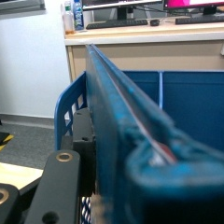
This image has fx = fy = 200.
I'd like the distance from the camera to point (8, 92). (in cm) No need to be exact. About 161 centimetres.
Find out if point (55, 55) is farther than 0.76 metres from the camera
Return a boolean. True
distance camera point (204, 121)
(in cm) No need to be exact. About 24 centimetres.
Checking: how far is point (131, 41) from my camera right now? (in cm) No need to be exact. About 125 centimetres.
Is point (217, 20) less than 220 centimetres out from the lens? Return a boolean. True
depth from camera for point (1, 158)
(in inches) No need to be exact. About 53 inches.
